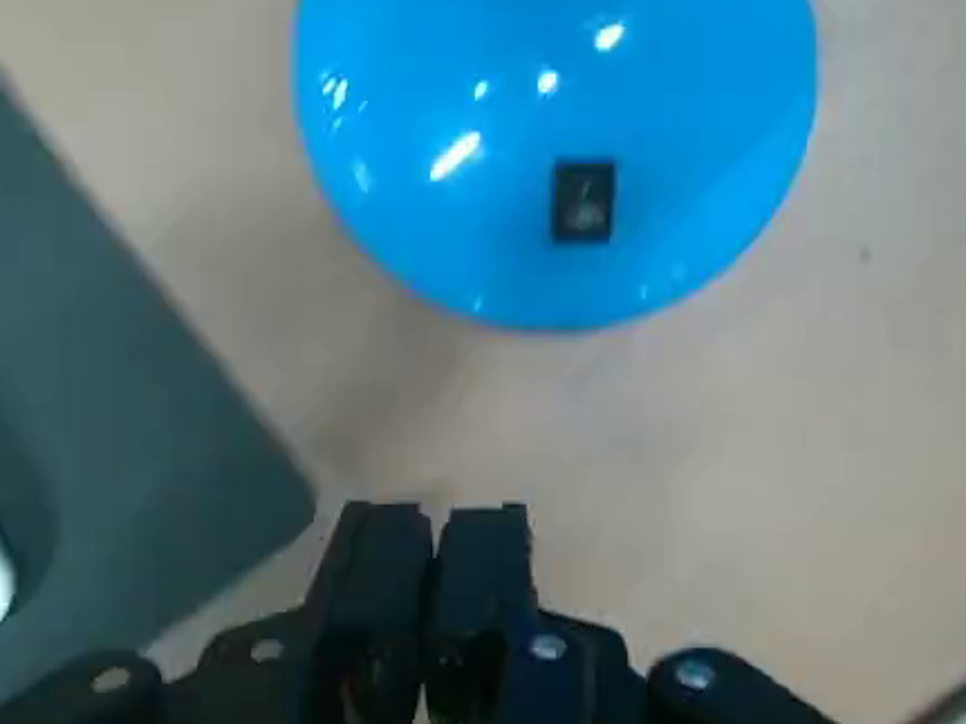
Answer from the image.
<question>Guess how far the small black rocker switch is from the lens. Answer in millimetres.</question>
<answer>195 mm.</answer>
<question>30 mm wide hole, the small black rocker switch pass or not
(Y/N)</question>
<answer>Y.</answer>
